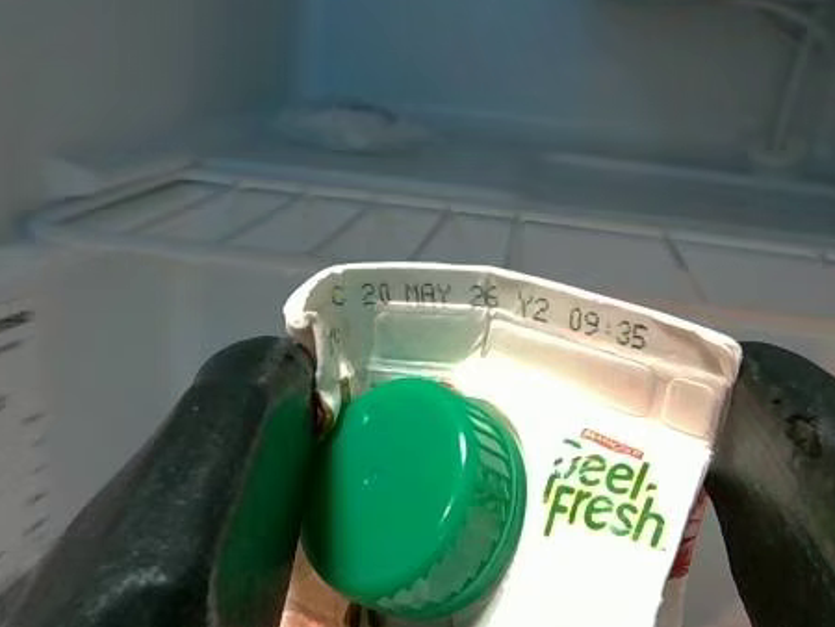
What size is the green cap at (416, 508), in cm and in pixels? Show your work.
Real span ≈ 2.5 cm
Endpoints: (390, 613), (448, 388)
Span in pixels = sqrt((448 - 390)^2 + (613 - 388)^2) = 232 px
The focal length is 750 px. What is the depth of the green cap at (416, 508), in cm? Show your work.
Distance from the camera = focal length * real span / span in pixels = 750 * 2.5 / 232 = 8.1 cm
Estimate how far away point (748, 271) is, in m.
0.259
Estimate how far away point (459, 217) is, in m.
0.283
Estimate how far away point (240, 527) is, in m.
0.065
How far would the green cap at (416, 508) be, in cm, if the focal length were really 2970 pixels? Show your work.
Distance from the camera = focal length * real span / span in pixels = 2970 * 2.5 / 232 = 32.0 cm
